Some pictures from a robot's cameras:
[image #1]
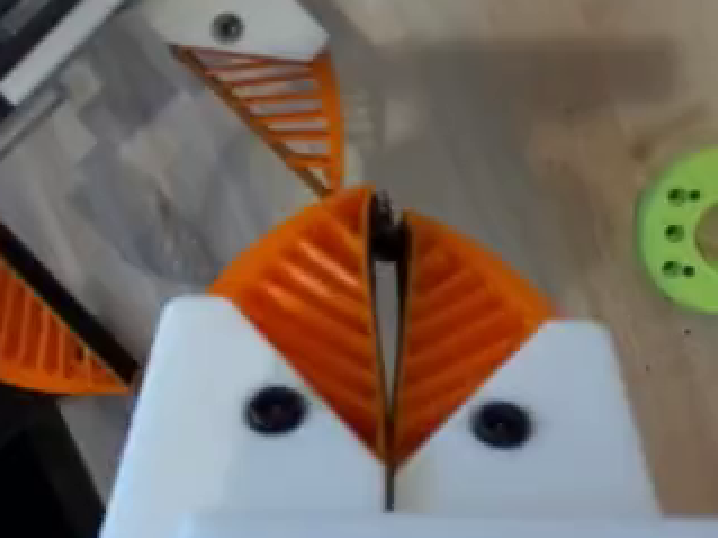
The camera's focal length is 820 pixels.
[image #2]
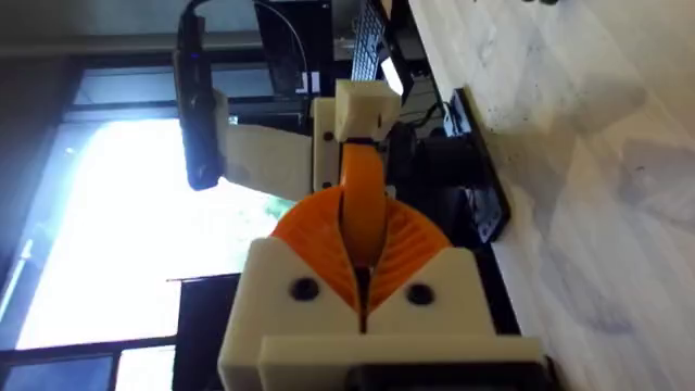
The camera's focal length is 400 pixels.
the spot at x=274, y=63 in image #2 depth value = 166.1cm.
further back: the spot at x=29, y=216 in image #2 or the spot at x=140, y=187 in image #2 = The spot at x=140, y=187 in image #2.
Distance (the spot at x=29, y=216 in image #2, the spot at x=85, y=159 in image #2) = 51.7cm.
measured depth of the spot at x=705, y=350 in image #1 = 45.7cm.
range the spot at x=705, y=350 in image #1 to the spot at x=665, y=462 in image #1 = 7.0cm.
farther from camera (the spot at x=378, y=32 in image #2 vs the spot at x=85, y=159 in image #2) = The spot at x=85, y=159 in image #2.
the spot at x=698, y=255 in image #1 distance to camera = 42.5cm.
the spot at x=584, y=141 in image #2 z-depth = 29.0cm.
